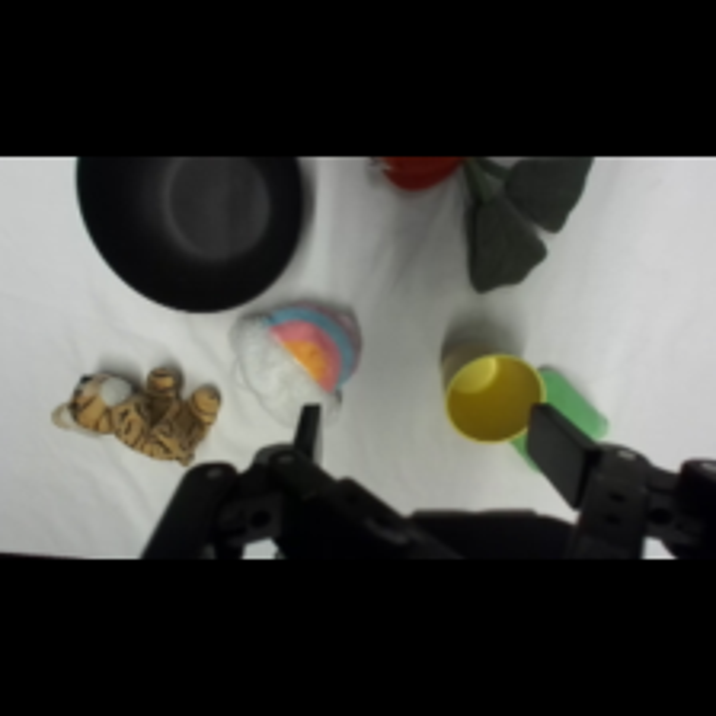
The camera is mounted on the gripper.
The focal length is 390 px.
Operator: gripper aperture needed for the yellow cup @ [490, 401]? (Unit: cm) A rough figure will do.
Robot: 9 cm
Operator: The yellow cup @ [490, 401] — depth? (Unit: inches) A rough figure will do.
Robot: 15 in
